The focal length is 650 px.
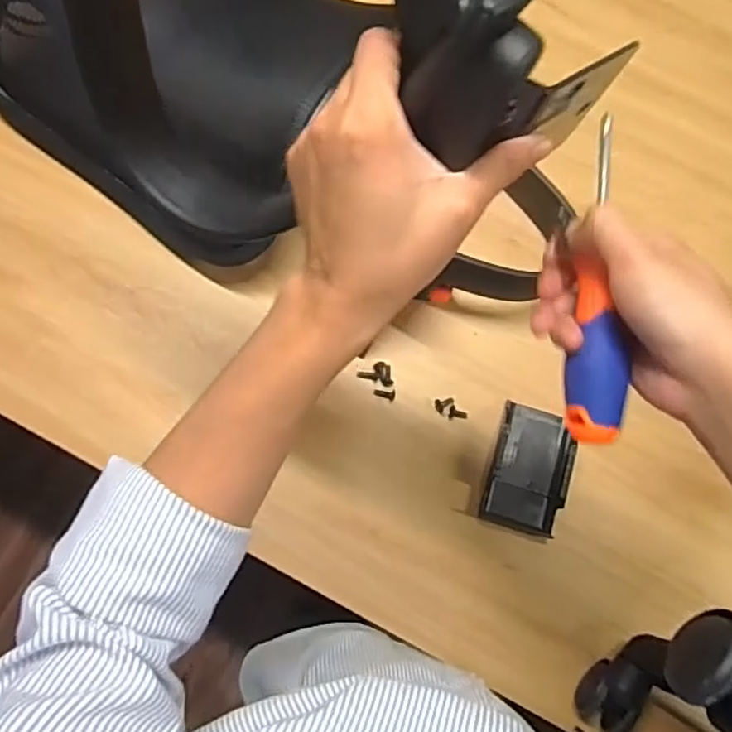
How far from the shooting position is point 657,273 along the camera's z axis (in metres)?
0.310

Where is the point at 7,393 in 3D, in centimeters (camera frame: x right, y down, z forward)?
(-37.6, 2.9, 67.9)

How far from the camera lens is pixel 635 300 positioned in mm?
315

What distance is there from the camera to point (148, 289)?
0.712 metres

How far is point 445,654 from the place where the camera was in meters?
0.653

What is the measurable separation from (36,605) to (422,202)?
264 mm

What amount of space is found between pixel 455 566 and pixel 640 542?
0.192m

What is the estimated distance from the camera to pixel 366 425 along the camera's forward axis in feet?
2.283

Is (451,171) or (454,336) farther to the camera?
(454,336)

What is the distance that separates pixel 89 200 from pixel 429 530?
0.538m

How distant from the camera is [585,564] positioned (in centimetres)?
67.2

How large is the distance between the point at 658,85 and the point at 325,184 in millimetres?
724

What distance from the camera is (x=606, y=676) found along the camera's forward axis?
23.91 inches

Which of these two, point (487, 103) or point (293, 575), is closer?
point (487, 103)

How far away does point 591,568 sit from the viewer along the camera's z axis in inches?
26.44

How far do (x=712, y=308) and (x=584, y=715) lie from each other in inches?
19.86

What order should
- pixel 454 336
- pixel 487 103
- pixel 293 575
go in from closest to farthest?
pixel 487 103
pixel 293 575
pixel 454 336

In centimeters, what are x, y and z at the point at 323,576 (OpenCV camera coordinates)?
(-4.3, 21.3, 65.7)

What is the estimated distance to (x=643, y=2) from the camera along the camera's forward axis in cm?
85.8

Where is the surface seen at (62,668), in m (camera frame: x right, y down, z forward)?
(-0.141, 0.141, 0.302)

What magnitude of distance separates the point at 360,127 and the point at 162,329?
0.486 meters

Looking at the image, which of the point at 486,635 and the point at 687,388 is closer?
the point at 687,388

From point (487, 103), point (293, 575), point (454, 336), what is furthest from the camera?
point (454, 336)
